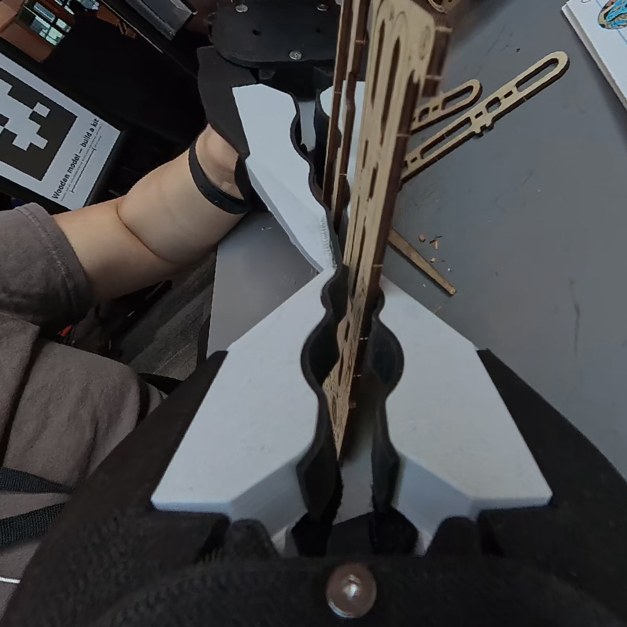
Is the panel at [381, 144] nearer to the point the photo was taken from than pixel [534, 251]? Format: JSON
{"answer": true}
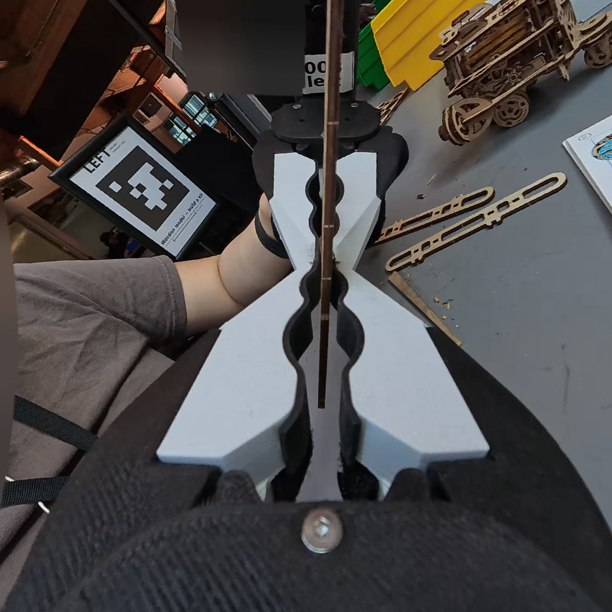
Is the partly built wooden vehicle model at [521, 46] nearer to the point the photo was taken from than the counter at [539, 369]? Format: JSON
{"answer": false}
